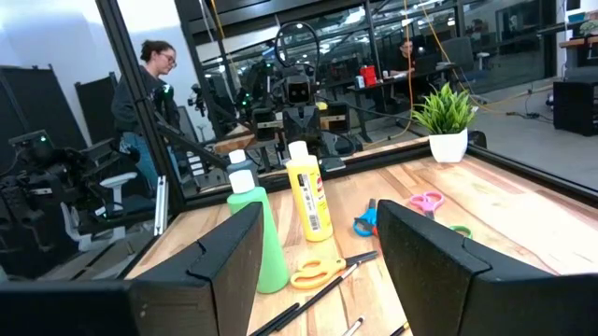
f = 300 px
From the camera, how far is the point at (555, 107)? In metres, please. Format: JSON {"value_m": 3.2}
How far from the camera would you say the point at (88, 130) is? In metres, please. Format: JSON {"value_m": 2.9}
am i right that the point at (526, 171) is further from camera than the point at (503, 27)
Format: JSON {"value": false}
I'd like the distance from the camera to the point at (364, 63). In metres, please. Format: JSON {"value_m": 3.7}
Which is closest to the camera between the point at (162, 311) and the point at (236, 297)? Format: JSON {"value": "point at (162, 311)"}
